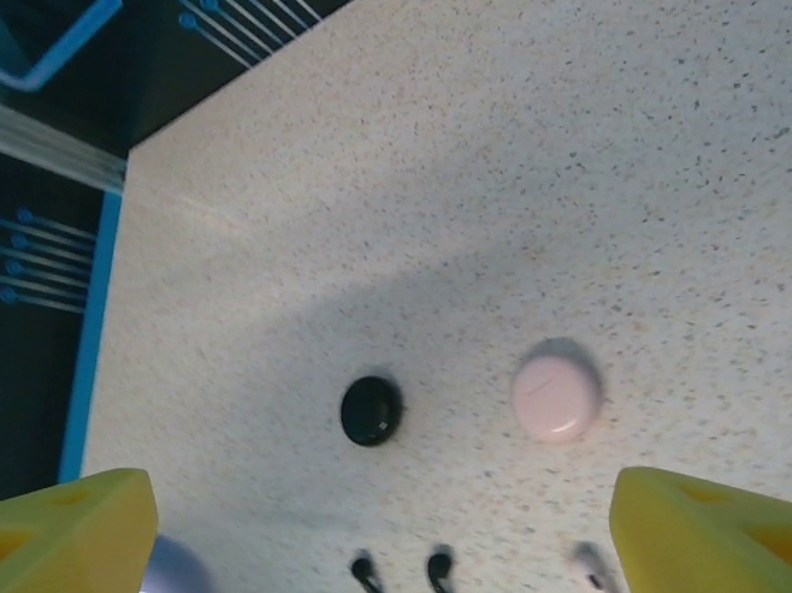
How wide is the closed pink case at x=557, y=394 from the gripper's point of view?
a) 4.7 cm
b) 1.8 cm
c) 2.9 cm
a) 4.7 cm
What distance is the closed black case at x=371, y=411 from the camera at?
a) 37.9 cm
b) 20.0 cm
a) 37.9 cm
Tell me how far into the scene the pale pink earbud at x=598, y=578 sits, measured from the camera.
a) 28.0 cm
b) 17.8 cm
a) 28.0 cm
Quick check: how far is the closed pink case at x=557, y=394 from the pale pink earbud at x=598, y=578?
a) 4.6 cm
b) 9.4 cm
b) 9.4 cm
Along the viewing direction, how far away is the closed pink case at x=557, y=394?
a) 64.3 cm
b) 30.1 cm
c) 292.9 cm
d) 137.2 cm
b) 30.1 cm
